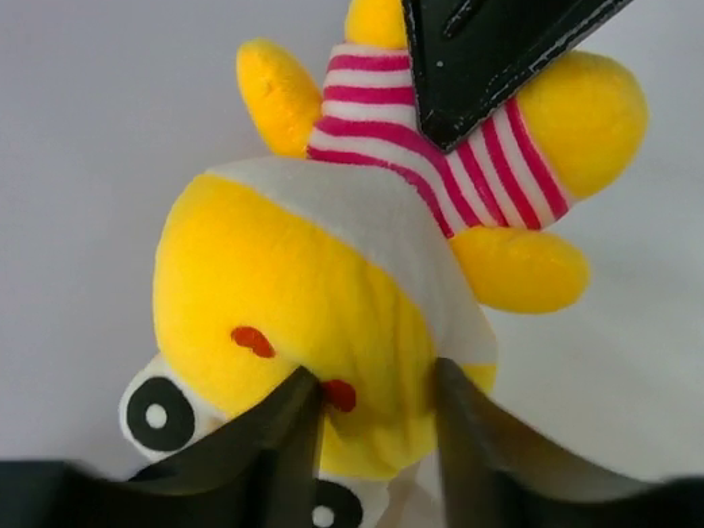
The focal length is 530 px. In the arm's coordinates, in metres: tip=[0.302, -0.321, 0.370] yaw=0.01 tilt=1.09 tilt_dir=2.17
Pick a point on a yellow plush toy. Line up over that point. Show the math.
Yellow plush toy: at (343, 255)
Going straight down, the gripper lands at: (376, 372)
Offset right in the picture ≈ 0.007 m (measured parallel to the ground, though from here the point appears left of the landing spot)
Offset up in the picture ≈ 0.033 m
Picture right, in the arm's axes = (cos(yaw), sin(yaw)) = (cos(0.01), sin(0.01)) = (1.000, 0.010)
Picture up, in the arm's axes = (-sin(yaw), cos(yaw)) = (-0.010, 1.000)
Move = offset right × picture right + offset up × picture up = 0.007 × (1.000, 0.010) + 0.033 × (-0.010, 1.000) = (0.007, 0.033) m
New position = tip + move = (0.302, -0.321) + (0.007, 0.033) = (0.309, -0.288) m
Length of the move = √(0.007² + 0.033²) = 0.034 m
Lined up before the move (within 0.02 m)? 0.034 ≥ 0.02, so no
